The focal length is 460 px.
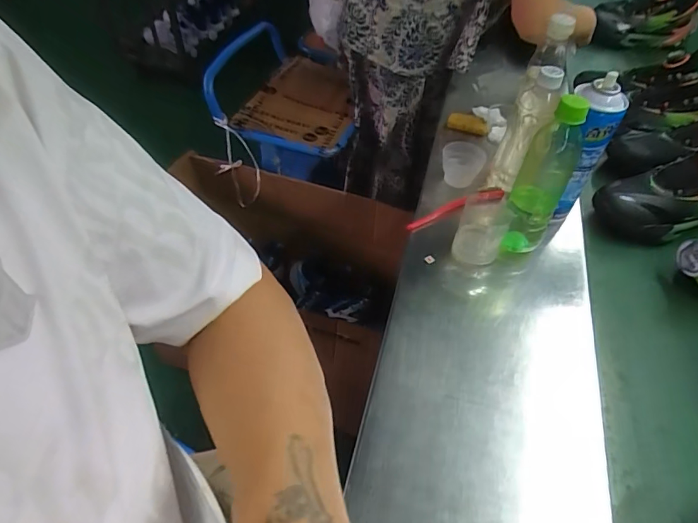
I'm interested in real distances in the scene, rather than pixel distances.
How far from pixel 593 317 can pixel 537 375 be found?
0.137 metres

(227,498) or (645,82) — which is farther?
(645,82)

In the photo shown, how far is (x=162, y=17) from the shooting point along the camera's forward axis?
7.015ft

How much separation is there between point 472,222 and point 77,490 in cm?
52.5

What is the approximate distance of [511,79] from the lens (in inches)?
36.40

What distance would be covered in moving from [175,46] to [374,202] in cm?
168.8

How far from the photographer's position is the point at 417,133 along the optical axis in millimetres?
1080

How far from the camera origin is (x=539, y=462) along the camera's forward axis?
440 mm

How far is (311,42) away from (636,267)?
139.1 centimetres

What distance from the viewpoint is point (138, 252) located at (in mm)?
277

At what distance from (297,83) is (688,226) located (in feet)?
3.175

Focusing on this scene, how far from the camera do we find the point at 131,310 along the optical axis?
0.932 feet

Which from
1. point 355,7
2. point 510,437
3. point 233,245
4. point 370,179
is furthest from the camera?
point 370,179

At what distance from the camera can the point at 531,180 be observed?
57.2 centimetres

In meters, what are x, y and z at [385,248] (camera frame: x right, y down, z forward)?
(0.089, -0.033, 1.108)

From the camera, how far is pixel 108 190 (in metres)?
0.260

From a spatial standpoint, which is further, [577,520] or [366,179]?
[366,179]

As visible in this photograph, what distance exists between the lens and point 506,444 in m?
0.450

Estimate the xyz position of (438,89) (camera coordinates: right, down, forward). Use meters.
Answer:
(0.198, -0.382, 1.005)

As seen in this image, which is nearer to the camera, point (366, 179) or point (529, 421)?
point (529, 421)

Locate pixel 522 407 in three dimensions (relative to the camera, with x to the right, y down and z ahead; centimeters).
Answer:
(17.8, 15.0, 47.3)

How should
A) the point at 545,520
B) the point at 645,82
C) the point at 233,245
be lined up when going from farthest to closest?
the point at 645,82 > the point at 545,520 > the point at 233,245

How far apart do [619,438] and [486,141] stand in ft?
1.635
